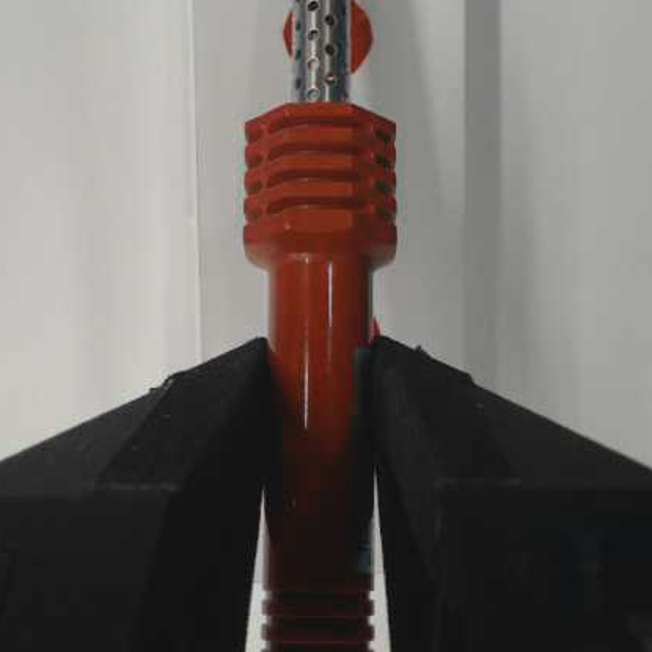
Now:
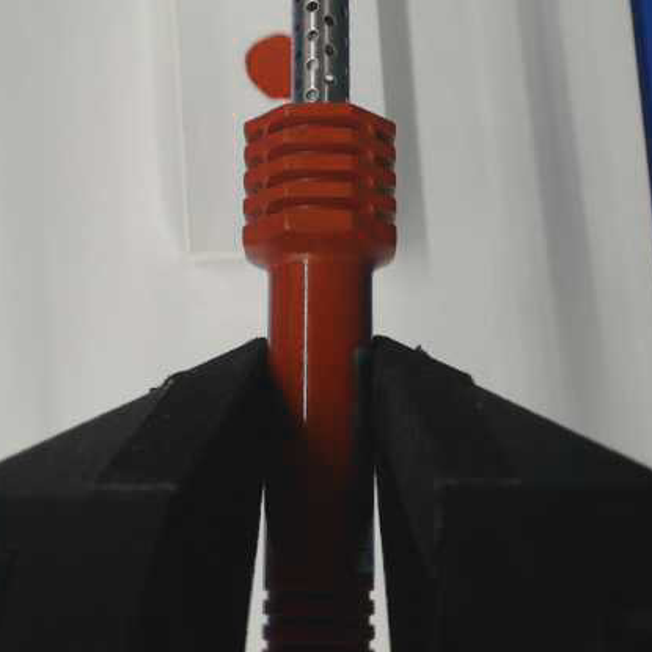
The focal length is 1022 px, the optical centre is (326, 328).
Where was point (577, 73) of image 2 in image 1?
out of view
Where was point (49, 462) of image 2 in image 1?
on the gripper
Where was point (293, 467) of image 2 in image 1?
moved
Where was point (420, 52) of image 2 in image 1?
[504, 263]
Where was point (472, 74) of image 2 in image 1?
[568, 291]
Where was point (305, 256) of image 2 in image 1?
moved
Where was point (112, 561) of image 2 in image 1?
on the gripper
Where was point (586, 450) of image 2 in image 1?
on the gripper
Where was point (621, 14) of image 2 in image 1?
out of view
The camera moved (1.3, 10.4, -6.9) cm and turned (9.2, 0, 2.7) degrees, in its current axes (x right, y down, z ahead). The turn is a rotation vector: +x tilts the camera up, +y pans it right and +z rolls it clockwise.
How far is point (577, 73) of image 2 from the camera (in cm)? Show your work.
Same point in image 1: out of view, so can't triangulate
Depth by eye ≈ 31.3 cm
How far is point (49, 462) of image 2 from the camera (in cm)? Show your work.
Same point in image 1: it moves with the camera, so can't triangulate
Depth by eye ≈ 8.9 cm
